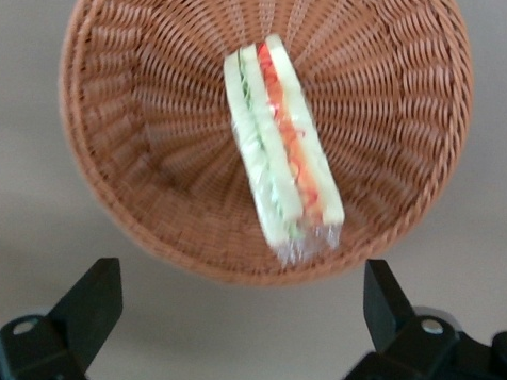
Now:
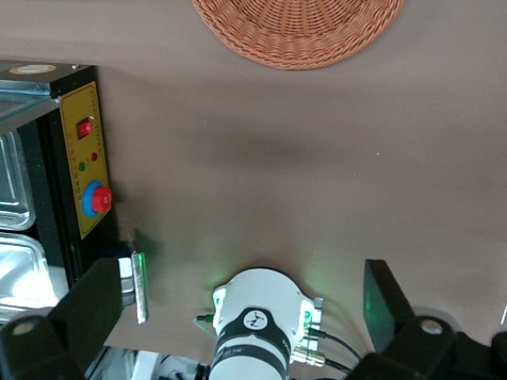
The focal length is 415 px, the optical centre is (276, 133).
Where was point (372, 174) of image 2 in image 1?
out of view
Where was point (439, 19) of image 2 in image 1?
[462, 222]
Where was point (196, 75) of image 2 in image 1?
[78, 247]
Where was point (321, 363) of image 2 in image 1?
out of view
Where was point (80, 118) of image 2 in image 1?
out of view
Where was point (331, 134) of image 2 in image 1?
[281, 353]
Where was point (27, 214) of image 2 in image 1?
out of view
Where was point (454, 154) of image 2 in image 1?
out of view
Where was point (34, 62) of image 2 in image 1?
out of view
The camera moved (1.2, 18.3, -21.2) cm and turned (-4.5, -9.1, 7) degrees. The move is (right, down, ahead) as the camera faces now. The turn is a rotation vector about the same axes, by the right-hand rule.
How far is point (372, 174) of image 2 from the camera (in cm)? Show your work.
Same point in image 1: out of view, so can't triangulate
Depth by eye ≈ 65.5 cm
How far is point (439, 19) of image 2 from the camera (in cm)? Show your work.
Same point in image 1: (462, 222)
Lens distortion: small
With the camera's turn undone = (462, 222) rotated by (4.5, 9.1, -7) degrees = (554, 166)
Parallax in y = 166 - 19 = 147 px
Pixels from centre = 166 - 133 = 33 px
Depth = (focal length * move down - pixels from centre * move ahead) / parallax = (415 * 18.3 - 33 * (-21.2)) / 147 = (7594.5 - (-699.6)) / 147 = 8294.1 / 147 = 56.4 cm
